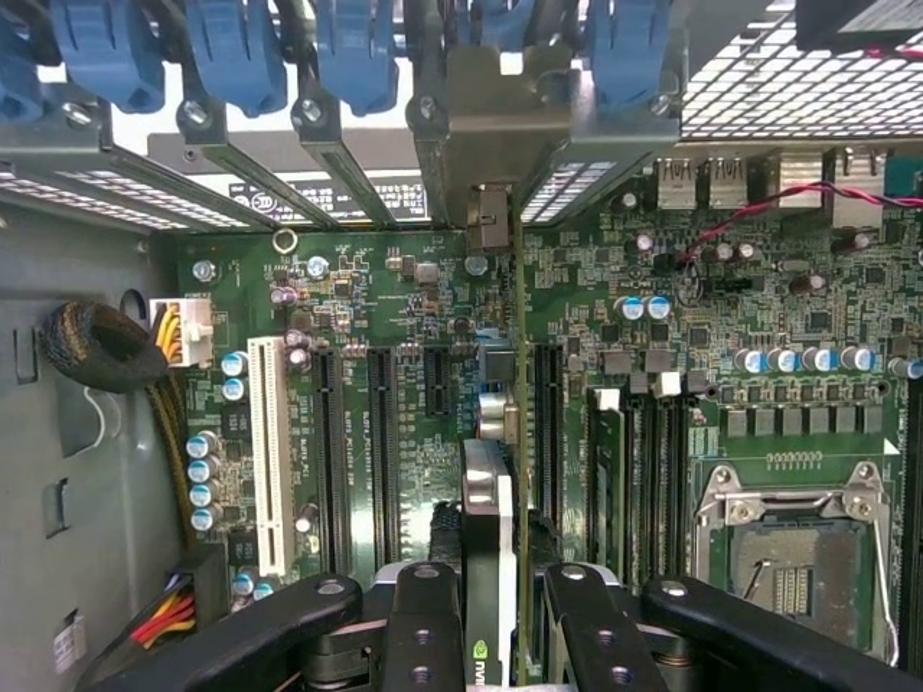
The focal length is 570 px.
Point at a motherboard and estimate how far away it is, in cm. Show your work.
Position in the image: (716, 417)
Edge pixels: (190, 373), (904, 434)
Apparent span = sqrt((904 - 190)^2 + (434 - 373)^2) = 717 px
Physical span: about 27.2 cm
Distance from the camera = focal length * physical span / apparent span = 570 * 27.2 / 717 = 21.6 cm
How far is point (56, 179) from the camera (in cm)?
12.0
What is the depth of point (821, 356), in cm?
20.9
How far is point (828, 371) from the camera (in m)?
0.214
